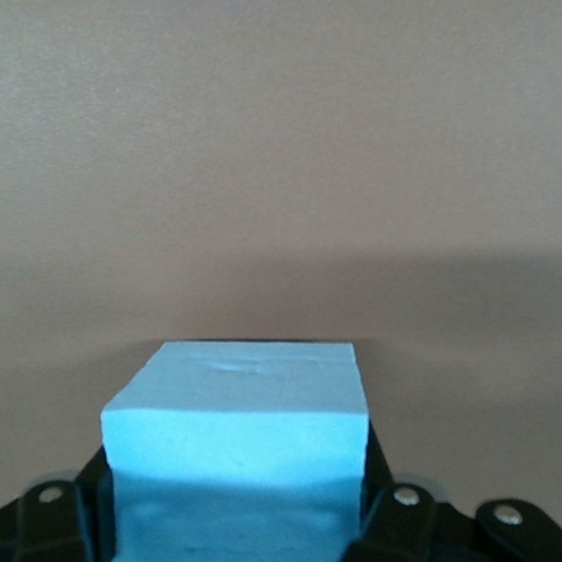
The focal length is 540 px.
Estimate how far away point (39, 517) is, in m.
0.107
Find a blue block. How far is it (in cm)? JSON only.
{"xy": [234, 441], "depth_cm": 12.5}
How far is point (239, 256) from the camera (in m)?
0.183
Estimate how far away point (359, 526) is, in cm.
12.7
